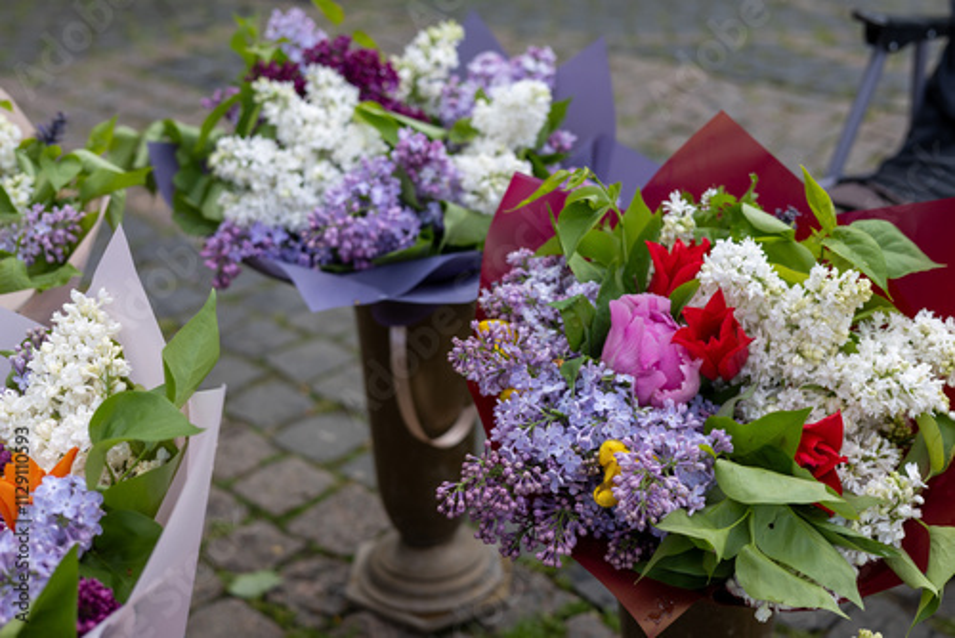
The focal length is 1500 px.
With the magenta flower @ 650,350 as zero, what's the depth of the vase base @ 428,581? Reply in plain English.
Relative to the magenta flower @ 650,350, the vase base @ 428,581 is further back by 0.61 m.
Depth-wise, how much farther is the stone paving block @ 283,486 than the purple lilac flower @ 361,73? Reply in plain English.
In this image, the stone paving block @ 283,486 is behind the purple lilac flower @ 361,73 by roughly 0.46 m.
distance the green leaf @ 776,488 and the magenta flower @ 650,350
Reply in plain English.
The actual distance between the green leaf @ 776,488 and the magenta flower @ 650,350 is close to 0.11 m.
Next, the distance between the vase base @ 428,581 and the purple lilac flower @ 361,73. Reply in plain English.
The segment joining the vase base @ 428,581 and the purple lilac flower @ 361,73 has a length of 0.53 m.
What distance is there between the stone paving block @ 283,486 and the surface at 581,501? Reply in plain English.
Measured in 3D, the distance from the stone paving block @ 283,486 to the surface at 581,501 is 0.90 m.
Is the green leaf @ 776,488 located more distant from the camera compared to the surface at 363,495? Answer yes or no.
No
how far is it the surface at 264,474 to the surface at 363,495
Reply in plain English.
A straight line from the surface at 264,474 to the surface at 363,495 would be 0.13 m long.
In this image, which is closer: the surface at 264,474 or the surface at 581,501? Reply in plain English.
Comparing how far the surface at 264,474 and the surface at 581,501 are from the camera, the nearer is the surface at 581,501.
